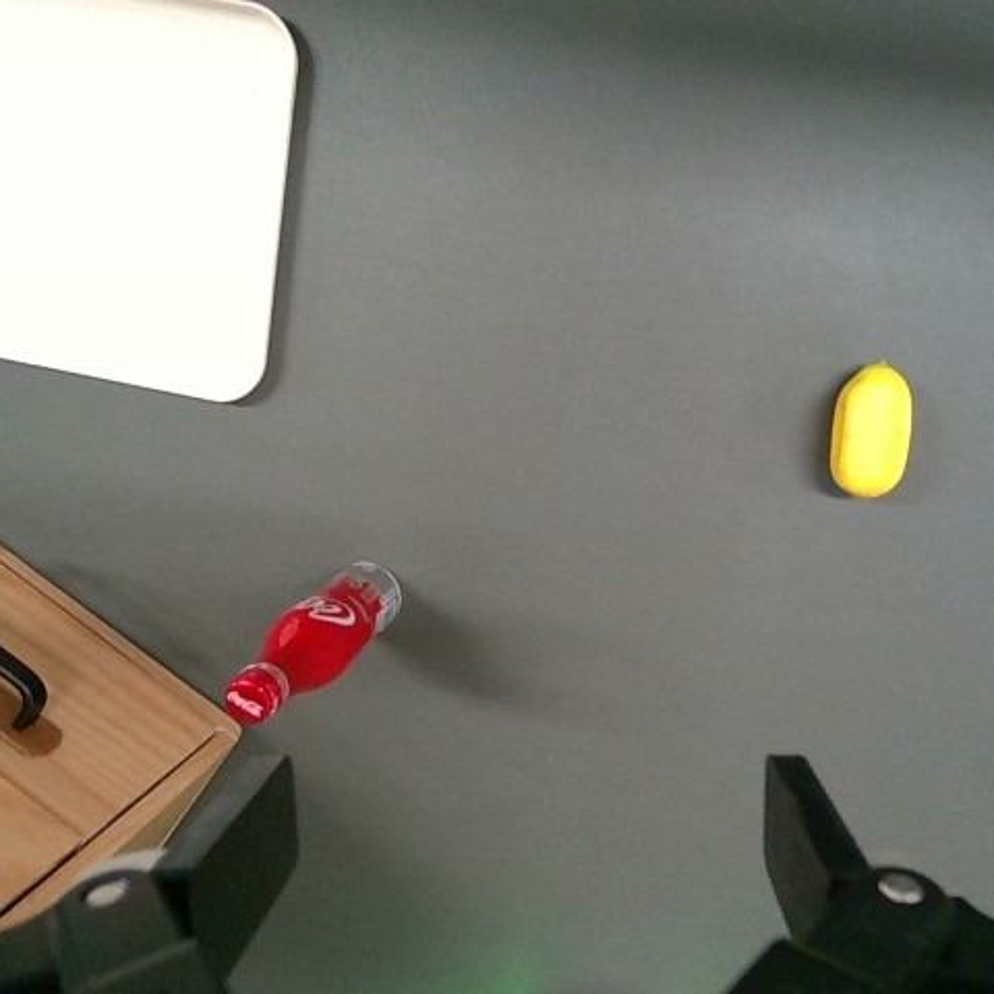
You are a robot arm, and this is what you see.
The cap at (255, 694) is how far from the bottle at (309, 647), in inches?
Looks like 2.1 in.
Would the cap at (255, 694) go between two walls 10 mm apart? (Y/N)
N
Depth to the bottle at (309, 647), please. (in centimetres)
About 47.7 cm from the camera.
